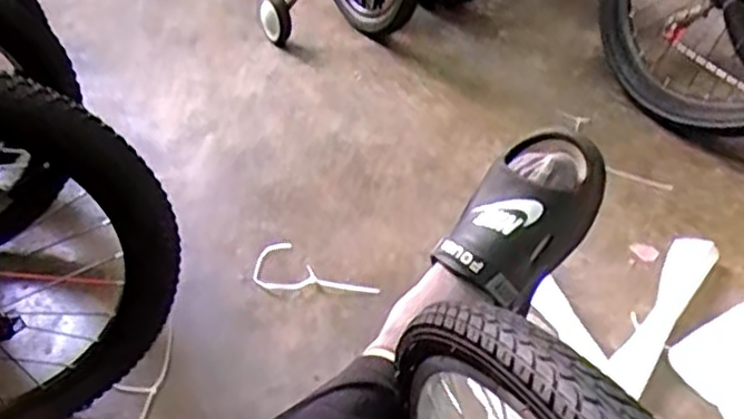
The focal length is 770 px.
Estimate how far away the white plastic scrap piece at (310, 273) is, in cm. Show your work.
Endpoints: (255, 284), (378, 288)
True size ≈ 18.9 cm
Apparent size = √((378 - 255)² + (288 - 284)²) = 123 px
Distance = focal length × true size / apparent size = 770 × 18.9 / 123 = 118.3 cm
